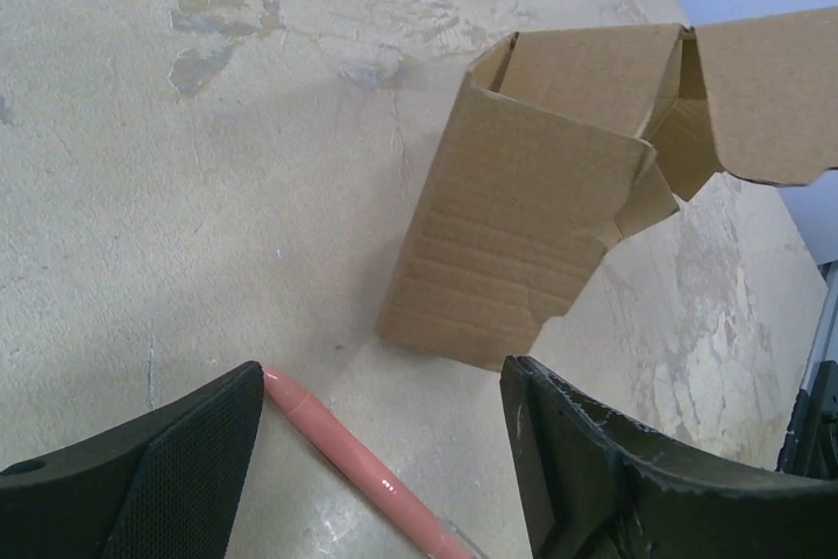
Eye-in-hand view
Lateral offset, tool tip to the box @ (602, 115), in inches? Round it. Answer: right by 2
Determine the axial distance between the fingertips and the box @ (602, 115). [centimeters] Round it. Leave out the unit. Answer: 3
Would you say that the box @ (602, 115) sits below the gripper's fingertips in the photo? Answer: no
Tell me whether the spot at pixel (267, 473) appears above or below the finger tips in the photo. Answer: below
